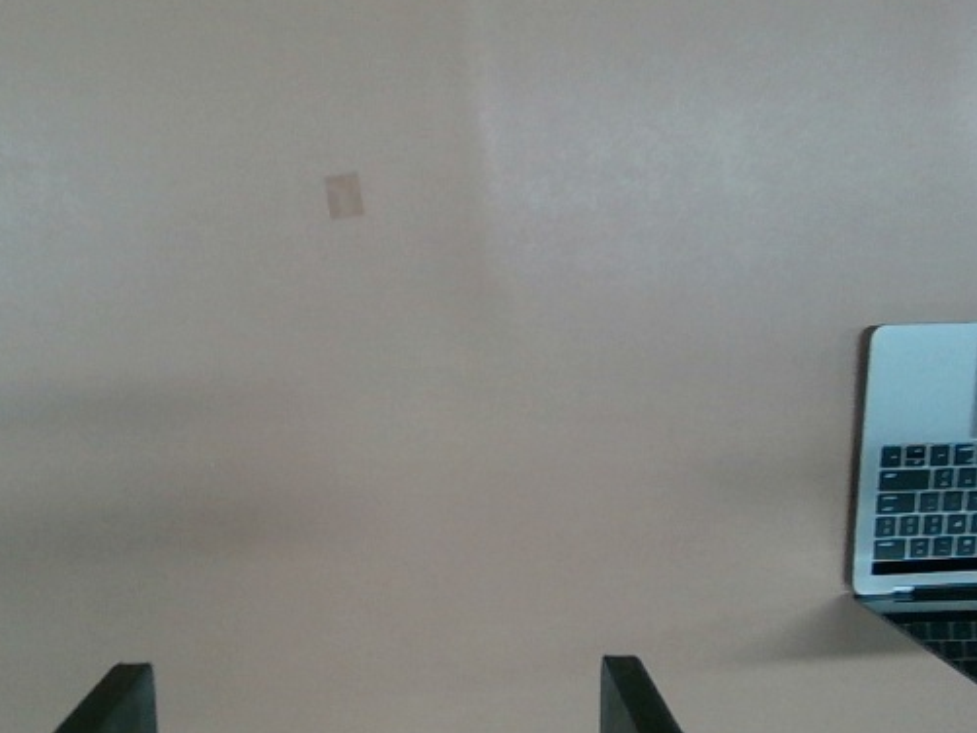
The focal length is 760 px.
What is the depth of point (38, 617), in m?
0.561
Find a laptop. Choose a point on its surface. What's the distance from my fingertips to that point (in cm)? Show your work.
Where the fingertips would meet: at (381, 674), depth: about 16.4 cm
Laptop: at (950, 482), depth: about 56.8 cm
Forward = object depth - fingertip depth = 56.8 - 16.4 = 40.4 cm
Right of the fingertips: about 40.6 cm
Down from the fingertips: about 0.9 cm
Total distance = sqrt(forward^2 + right^2 + down^2) = sqrt(40.4^2 + 40.6^2 + 0.9^2) = 57.3 cm
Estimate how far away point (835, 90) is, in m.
0.526
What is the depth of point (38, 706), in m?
0.572
